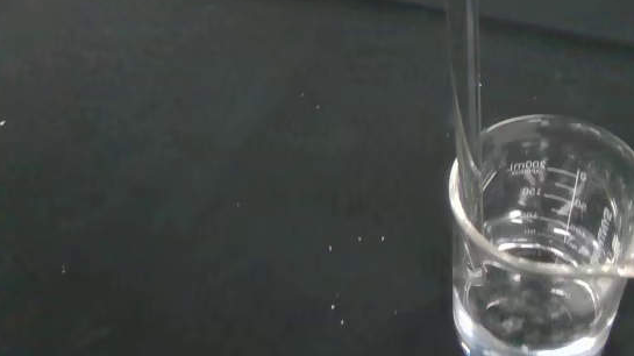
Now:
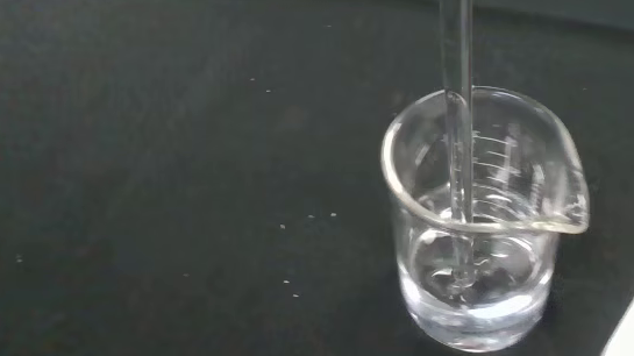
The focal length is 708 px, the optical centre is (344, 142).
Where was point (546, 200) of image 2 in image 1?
[616, 238]
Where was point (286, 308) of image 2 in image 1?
[332, 334]
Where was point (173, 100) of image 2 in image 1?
[223, 112]
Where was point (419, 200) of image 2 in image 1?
[482, 232]
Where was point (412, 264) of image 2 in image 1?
[468, 297]
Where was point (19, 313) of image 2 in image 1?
[62, 324]
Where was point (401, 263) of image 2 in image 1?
[457, 295]
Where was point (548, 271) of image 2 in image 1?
[613, 314]
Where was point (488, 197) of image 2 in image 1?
[551, 231]
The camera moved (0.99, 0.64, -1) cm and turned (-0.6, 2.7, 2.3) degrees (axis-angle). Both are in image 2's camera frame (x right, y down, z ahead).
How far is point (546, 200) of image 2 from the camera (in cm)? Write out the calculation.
Match in image 1: (616, 238)
Lens distortion: small
Without the rotation = (616, 238) rotated by (0.6, -2.7, -2.3) degrees = (581, 219)
Parallax in x = 581 - 546 = 35 px
Pixels from centre = 581 - 344 = 237 px
Depth = (focal length * move right - pixels from centre * move ahead) / parallax = (708 * 0.99 - 237 * (-1)) / 35 = (700.92 - (-237)) / 35 = 937.92 / 35 = 26.8 cm
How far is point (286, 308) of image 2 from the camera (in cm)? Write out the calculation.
Match in image 1: (332, 334)
Lens distortion: small
Without the rotation = (332, 334) rotated by (0.6, -2.7, -2.3) degrees = (306, 327)
Parallax in x = 306 - 286 = 20 px
Pixels from centre = 306 - 344 = -38 px
Depth = (focal length * move right - pixels from centre * move ahead) / parallax = (708 * 0.99 - (-38) * (-1)) / 20 = (700.92 - 38) / 20 = 662.92 / 20 = 33.1 cm
